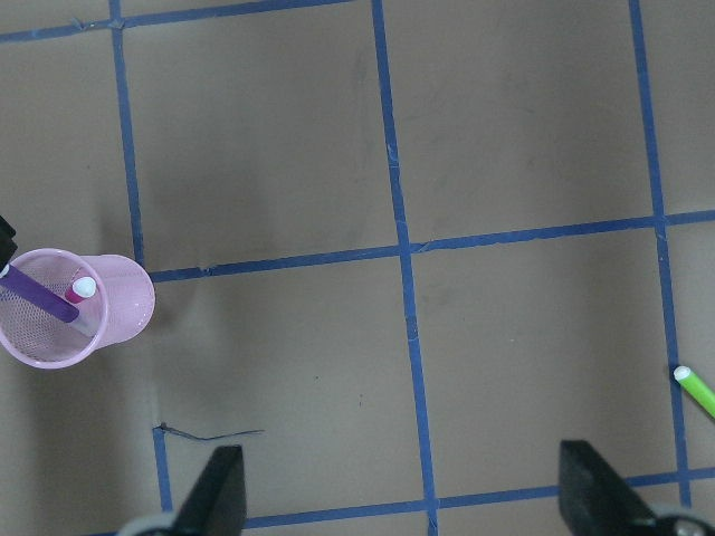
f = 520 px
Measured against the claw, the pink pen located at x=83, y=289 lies left.
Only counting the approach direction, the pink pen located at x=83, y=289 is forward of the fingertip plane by 0.212 meters.
